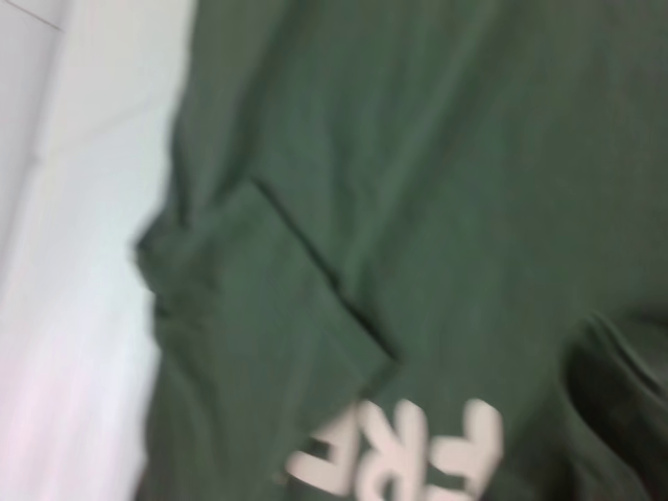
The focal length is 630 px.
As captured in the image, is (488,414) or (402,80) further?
(402,80)

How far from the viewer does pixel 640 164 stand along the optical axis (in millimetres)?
234

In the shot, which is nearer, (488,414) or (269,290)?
(488,414)

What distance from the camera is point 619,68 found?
25.0cm

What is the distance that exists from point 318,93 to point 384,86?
5.5 centimetres

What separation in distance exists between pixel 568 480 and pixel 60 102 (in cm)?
74.4

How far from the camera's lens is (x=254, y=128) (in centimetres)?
42.2

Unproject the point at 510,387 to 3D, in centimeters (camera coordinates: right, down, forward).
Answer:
(6.6, 5.2, 24.6)

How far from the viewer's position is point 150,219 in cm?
47.7

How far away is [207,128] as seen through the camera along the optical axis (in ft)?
1.55

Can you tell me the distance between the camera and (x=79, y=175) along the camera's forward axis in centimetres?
66.6

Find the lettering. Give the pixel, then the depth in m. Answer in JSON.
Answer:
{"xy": [406, 460], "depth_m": 0.271}

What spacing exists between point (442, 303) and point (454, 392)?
0.130 feet

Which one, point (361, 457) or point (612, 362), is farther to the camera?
point (361, 457)

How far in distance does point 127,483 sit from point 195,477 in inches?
4.22

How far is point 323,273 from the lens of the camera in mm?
335

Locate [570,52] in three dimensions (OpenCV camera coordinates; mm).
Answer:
(96, -84, 268)

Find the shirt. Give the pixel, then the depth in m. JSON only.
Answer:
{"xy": [437, 157], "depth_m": 0.302}

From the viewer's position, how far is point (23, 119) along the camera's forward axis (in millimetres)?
819
